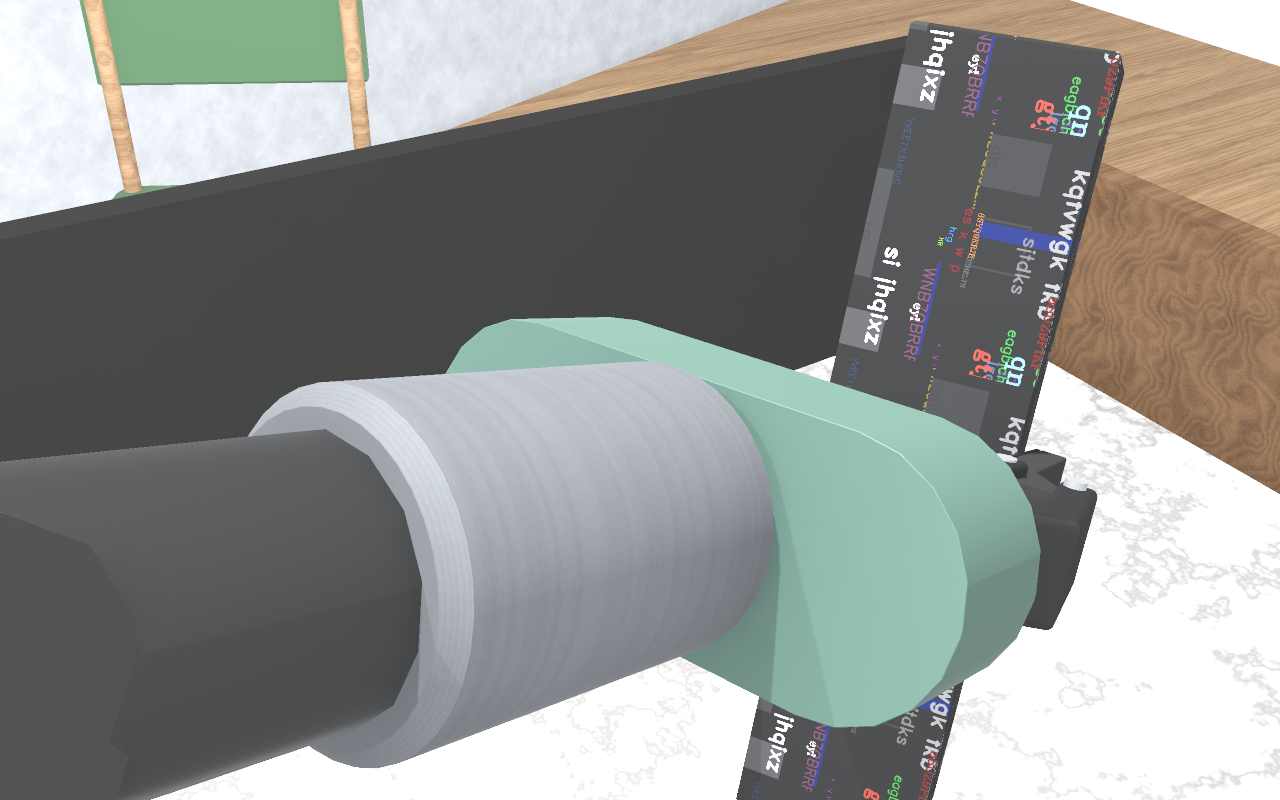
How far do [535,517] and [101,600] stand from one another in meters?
0.059

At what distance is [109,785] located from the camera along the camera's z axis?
0.414 ft

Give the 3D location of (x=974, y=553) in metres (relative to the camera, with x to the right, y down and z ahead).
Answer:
(0.051, 0.023, 0.194)

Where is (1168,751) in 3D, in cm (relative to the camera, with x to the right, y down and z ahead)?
(25.5, 17.0, 61.3)

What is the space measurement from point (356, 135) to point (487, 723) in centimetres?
201.6

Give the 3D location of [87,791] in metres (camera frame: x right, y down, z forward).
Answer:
(-0.054, 0.038, 0.123)

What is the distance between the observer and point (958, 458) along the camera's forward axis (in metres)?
0.207

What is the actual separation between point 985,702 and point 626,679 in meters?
0.181

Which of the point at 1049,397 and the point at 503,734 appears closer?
the point at 503,734

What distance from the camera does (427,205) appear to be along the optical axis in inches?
29.27

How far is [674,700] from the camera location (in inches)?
24.94

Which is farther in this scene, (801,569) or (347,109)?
(347,109)

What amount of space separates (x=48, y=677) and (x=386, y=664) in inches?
1.77

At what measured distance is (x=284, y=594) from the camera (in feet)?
0.459

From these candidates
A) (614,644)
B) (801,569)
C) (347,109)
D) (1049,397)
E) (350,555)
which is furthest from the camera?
(347,109)

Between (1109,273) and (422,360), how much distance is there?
1.502 feet

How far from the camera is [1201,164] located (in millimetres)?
3499

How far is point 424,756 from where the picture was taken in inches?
23.63

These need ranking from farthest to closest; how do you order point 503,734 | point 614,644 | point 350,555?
point 503,734, point 614,644, point 350,555

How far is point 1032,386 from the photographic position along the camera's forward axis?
279mm

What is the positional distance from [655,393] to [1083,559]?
59.6cm

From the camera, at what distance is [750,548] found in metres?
0.203

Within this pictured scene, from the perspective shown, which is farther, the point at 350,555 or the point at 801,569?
the point at 801,569
